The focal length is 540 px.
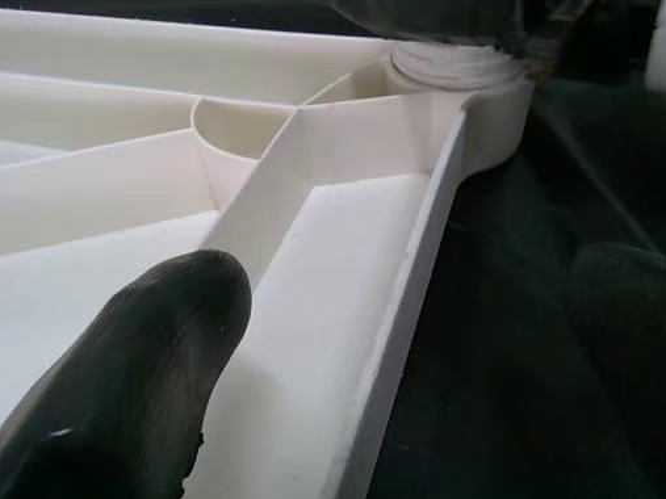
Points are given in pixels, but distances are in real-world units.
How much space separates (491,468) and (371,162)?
0.353ft

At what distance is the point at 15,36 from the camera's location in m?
0.21

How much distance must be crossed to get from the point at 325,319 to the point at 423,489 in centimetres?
5.0

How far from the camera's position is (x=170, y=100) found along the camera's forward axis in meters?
0.20

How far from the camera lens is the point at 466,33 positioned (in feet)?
0.46

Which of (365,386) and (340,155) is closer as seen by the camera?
(365,386)

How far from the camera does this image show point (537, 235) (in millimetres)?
175

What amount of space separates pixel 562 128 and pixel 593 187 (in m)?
0.04

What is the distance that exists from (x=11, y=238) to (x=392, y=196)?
0.420 ft

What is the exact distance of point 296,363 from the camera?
137mm

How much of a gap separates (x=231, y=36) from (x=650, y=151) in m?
0.17

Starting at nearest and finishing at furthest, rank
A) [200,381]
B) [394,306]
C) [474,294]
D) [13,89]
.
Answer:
[200,381] → [394,306] → [474,294] → [13,89]

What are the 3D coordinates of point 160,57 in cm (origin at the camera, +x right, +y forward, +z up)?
(-6.5, 20.4, 7.3)

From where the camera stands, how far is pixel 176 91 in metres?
0.21

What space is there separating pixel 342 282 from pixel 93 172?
9.0cm

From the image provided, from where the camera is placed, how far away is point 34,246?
7.27 inches

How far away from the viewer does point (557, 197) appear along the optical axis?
0.617ft

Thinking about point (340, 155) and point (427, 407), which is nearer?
point (427, 407)

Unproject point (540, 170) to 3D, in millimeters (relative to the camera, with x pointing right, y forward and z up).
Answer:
(80, 199, 31)

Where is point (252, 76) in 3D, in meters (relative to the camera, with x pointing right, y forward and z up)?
(-0.030, 0.200, 0.065)

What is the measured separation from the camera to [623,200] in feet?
0.61

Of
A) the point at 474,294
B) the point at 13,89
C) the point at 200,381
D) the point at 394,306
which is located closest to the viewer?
the point at 200,381
